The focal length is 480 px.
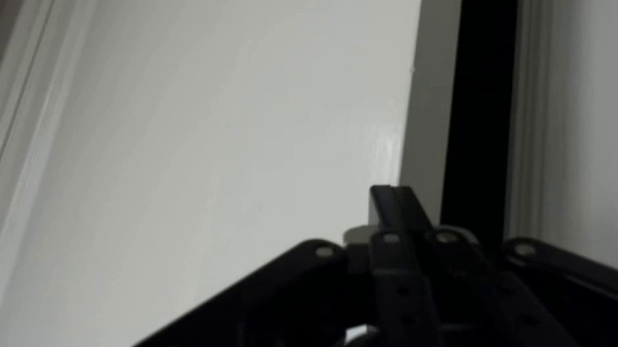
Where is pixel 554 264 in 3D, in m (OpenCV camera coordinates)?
(0.058, 0.021, 0.114)

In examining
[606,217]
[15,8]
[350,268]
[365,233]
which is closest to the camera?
[350,268]

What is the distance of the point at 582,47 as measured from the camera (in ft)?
0.80

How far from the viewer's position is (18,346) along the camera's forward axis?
595 mm

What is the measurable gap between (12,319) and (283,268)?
25.79 inches

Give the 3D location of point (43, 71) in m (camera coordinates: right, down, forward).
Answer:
(-0.415, -0.160, 0.745)

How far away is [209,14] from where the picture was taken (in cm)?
47.8

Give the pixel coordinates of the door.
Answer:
[252,114]

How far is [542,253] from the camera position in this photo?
0.389 ft

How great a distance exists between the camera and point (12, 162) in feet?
2.45

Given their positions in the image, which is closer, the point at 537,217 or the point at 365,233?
the point at 365,233

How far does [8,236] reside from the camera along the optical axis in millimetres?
708

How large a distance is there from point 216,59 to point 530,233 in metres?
0.32

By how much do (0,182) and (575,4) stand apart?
2.667 feet

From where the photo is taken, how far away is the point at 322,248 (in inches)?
4.77

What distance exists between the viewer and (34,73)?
2.487 ft

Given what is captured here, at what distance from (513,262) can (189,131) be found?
1.242 ft

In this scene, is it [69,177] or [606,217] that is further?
[69,177]
